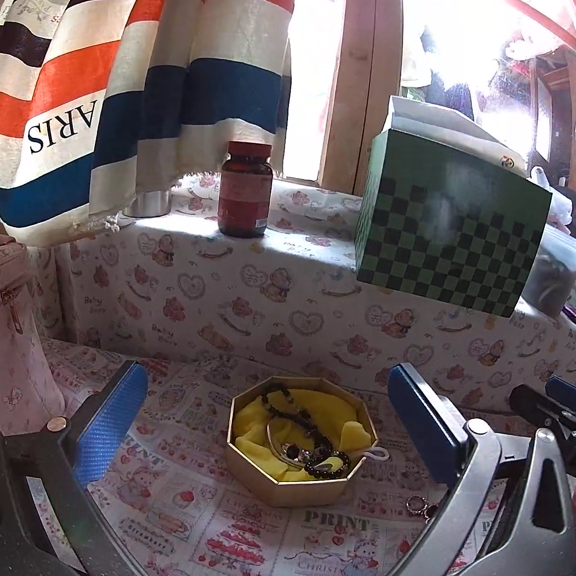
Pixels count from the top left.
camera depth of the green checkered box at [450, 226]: 0.199 m
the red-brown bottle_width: 0.054 m
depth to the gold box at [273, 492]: 0.159 m
